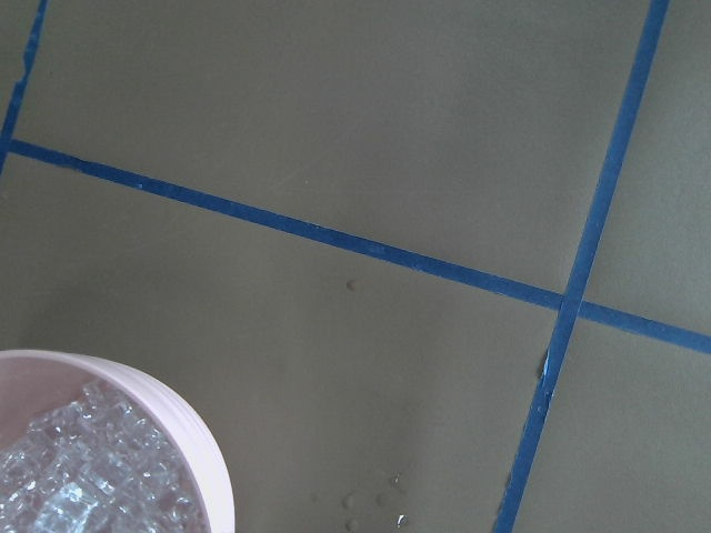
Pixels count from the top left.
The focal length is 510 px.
(1) the depth at pixel (370, 222)?
Solution: Roughly 12.8 in.
(2) Straight-line distance, pixel (520, 270) to pixel (370, 222)?
Solution: It comes to 3.8 in.
(3) Estimate the camera's range to pixel (31, 275).
Solution: That's 14.2 in.
(4) Less than 30 in from the camera: is that where pixel (520, 270) is? Write 1 for yes and 0 for no.
Solution: 1
